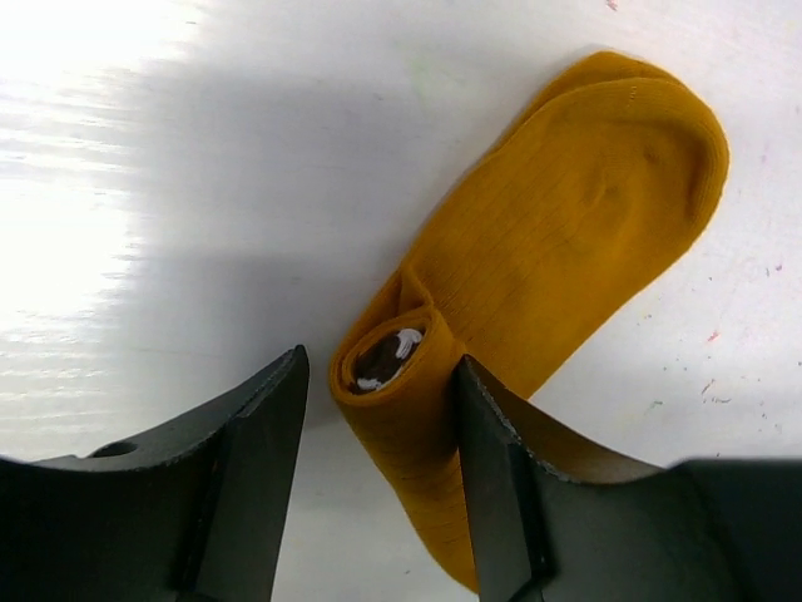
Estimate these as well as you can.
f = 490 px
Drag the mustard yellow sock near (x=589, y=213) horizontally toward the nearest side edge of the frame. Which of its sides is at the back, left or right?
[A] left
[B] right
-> A
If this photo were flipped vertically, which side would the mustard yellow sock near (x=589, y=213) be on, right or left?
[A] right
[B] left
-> A
